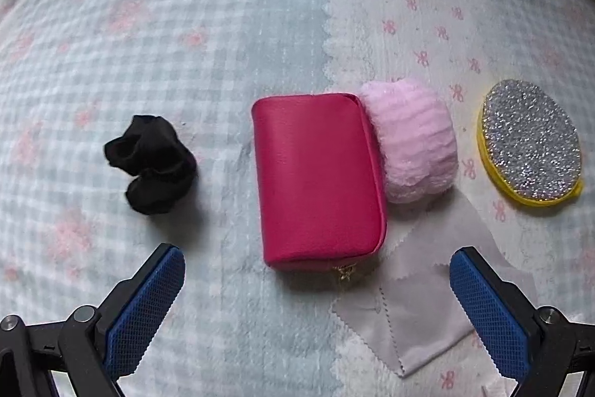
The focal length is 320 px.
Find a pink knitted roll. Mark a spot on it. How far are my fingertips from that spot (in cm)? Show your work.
Where the fingertips would meet: pixel (317, 241), depth ≈ 13.1 cm
Pink knitted roll: pixel (410, 120), depth ≈ 17.7 cm
Forward = object depth - fingertip depth = 17.7 - 13.1 = 4.6 cm
Right of the fingertips ≈ 5.4 cm
Down from the fingertips ≈ -5.7 cm
Straight-line distance = √(forward² + right² + down²) = √(4.6² + 5.4² + (-5.7)²) = 9.1 cm
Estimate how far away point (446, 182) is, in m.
0.184
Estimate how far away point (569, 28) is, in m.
0.268
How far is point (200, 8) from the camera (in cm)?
24.6
